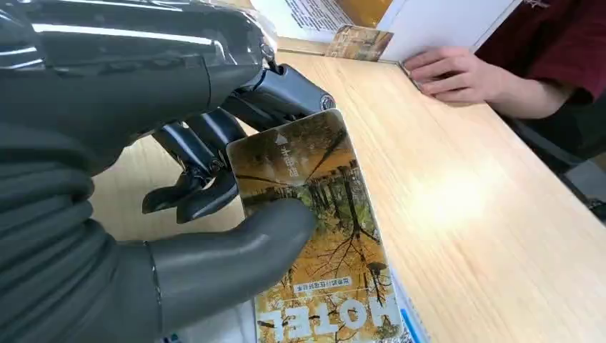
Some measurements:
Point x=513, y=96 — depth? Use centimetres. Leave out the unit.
44.7
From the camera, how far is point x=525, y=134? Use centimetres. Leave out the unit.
60.2
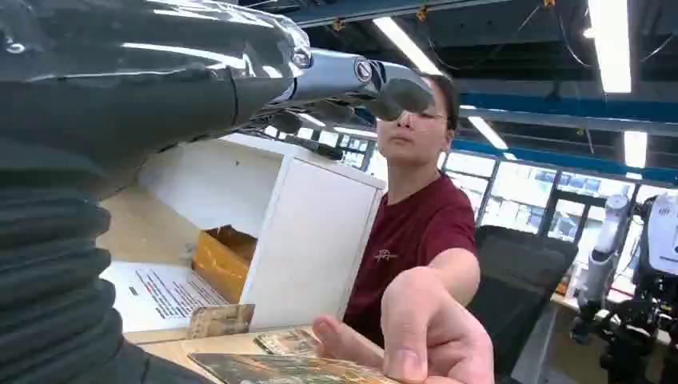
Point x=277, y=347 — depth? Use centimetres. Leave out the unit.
41.7
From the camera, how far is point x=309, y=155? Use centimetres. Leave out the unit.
44.1
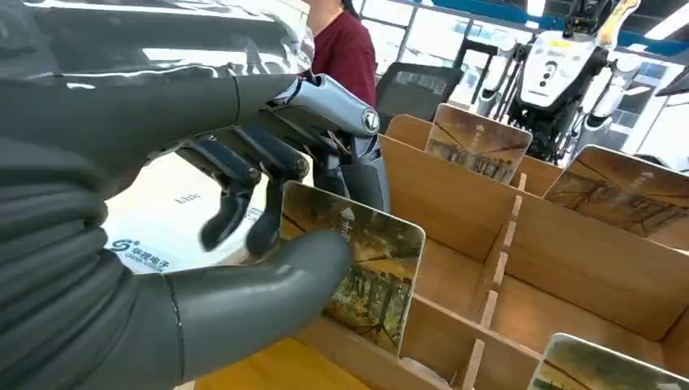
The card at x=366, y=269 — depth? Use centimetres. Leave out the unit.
11.5
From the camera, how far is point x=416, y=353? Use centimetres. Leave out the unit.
12.9
